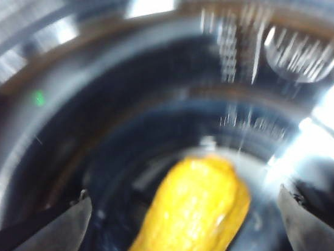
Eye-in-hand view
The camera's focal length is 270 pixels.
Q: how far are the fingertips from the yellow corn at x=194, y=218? I'd put it at 2.1 cm.
